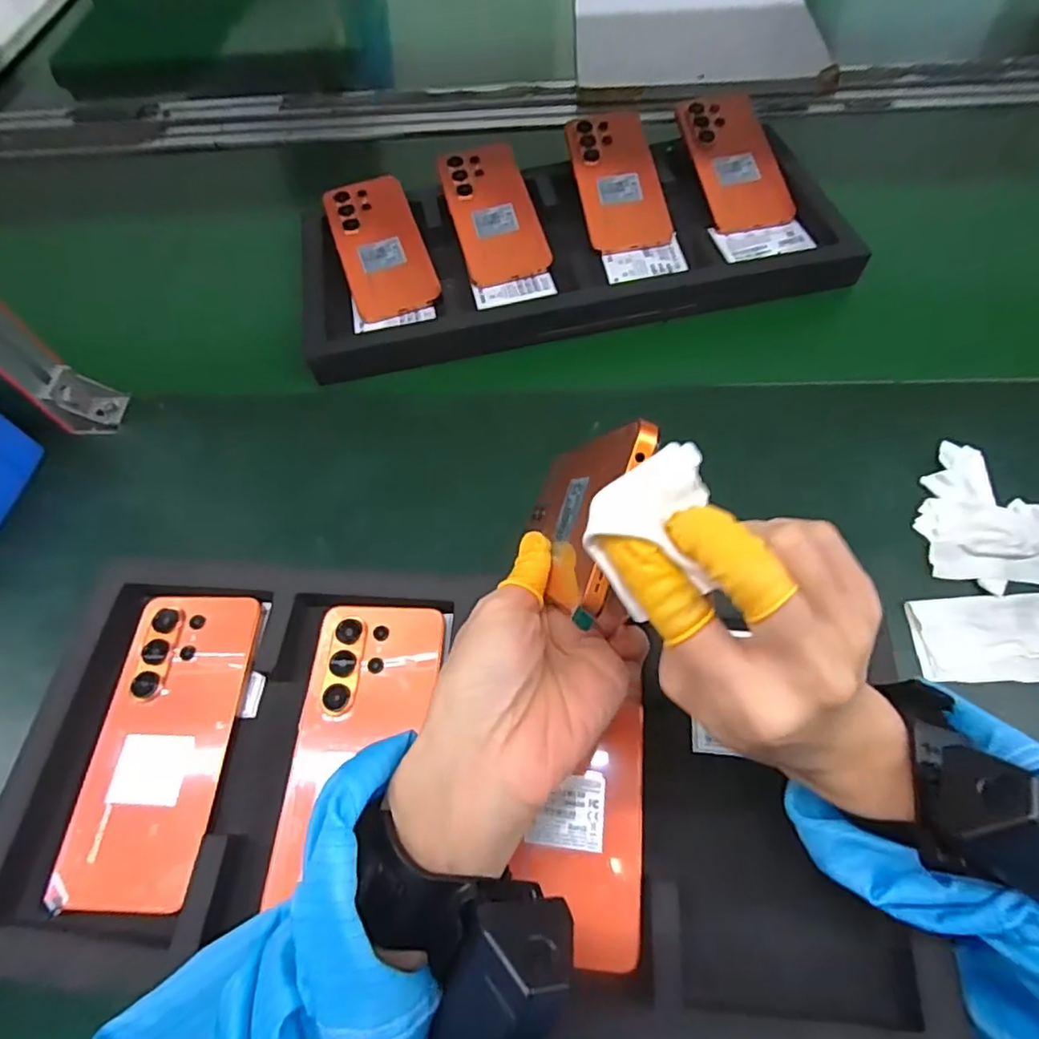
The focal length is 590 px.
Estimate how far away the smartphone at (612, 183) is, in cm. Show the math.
Opposite edges: (601, 114), (636, 250)
Actual size across the view ≈ 13.7 cm
Apparent size = √((636 − 601)² + (250 − 114)²) = 140 px
Distance from the camera = focal length × actual size ÷ apparent size = 590 × 13.7 ÷ 140 = 57.7 cm
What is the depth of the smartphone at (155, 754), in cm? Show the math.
Opposite edges: (212, 596), (109, 913)
Actual size across the view ≈ 19.6 cm
Apparent size = √((212 − 109)² + (913 − 596)²) = 333 px
Distance from the camera = focal length × actual size ÷ apparent size = 590 × 19.6 ÷ 333 = 34.7 cm
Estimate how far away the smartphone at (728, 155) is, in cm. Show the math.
Opposite edges: (712, 97), (760, 229)
Actual size across the view ≈ 13.8 cm
Apparent size = √((760 − 712)² + (229 − 97)²) = 140 px
Distance from the camera = focal length × actual size ÷ apparent size = 590 × 13.8 ÷ 140 = 58.2 cm
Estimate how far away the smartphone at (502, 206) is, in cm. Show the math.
Opposite edges: (472, 148), (513, 281)
Actual size across the view ≈ 13.4 cm
Apparent size = √((513 − 472)² + (281 − 148)²) = 139 px
Distance from the camera = focal length × actual size ÷ apparent size = 590 × 13.4 ÷ 139 = 56.9 cm
